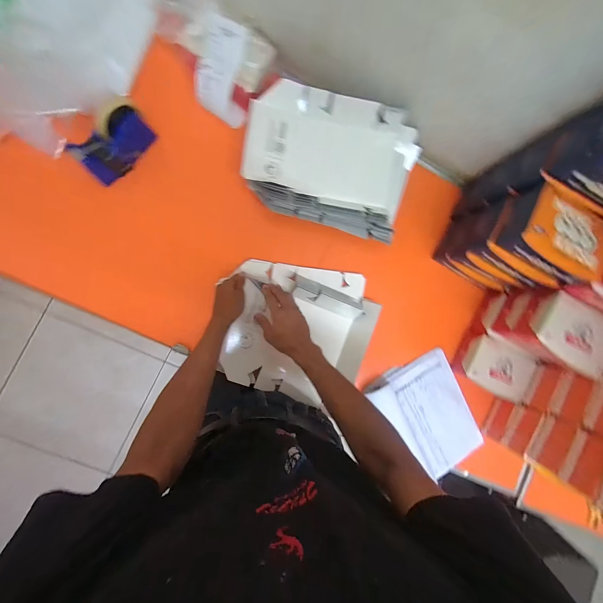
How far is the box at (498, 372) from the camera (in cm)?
67.8
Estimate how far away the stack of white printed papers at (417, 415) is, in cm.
67.8
